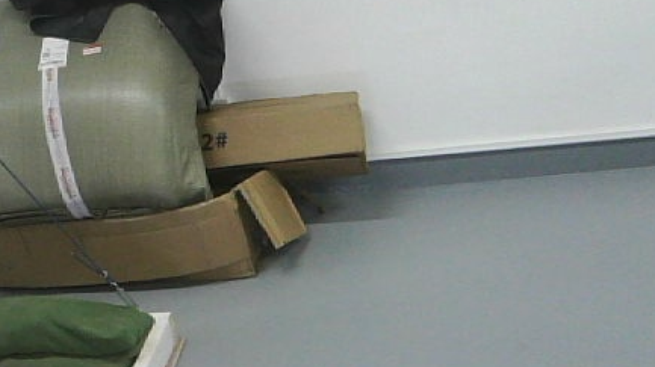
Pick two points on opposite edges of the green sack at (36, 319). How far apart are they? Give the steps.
True span ≈ 12.9 cm
Opposite edges: (36, 296), (38, 354)
Apparent span = √((38 - 36)² + (354 - 296)²) = 58 px
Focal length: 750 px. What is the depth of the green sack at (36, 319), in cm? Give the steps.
Depth = focal length × true span / apparent span = 750 × 12.9 / 58 = 166.8 cm
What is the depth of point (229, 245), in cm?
201.5
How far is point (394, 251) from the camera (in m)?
2.126
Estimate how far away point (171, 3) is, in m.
2.044
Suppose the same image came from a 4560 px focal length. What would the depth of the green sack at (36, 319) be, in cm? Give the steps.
Depth = focal length × true span / apparent span = 4560 × 12.9 / 58 = 1014.2 cm
